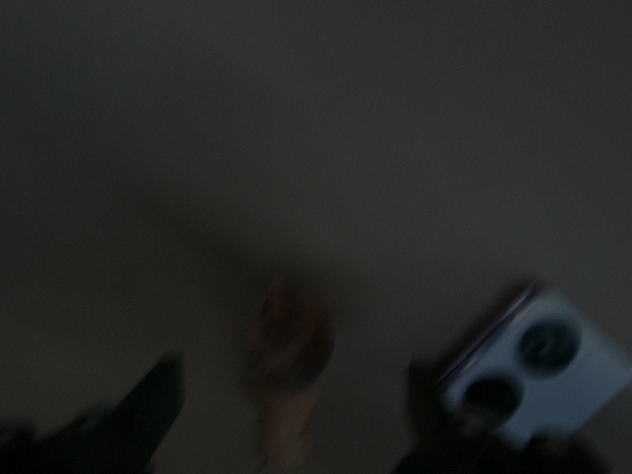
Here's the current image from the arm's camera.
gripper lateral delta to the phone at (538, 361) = 122 mm right
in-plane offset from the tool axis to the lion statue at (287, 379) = 2 mm left, then 9 mm up
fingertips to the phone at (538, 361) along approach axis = 30 mm
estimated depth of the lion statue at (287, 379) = 151 mm
